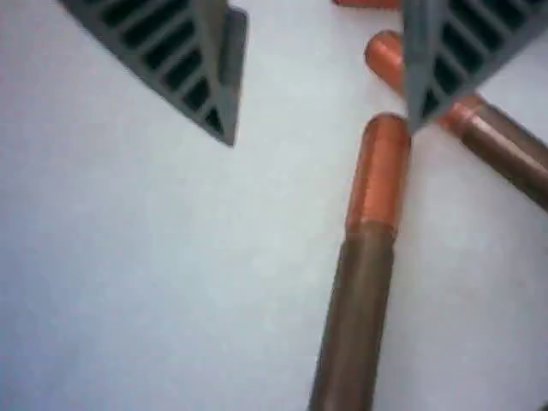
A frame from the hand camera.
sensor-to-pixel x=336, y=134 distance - 0.040 m.
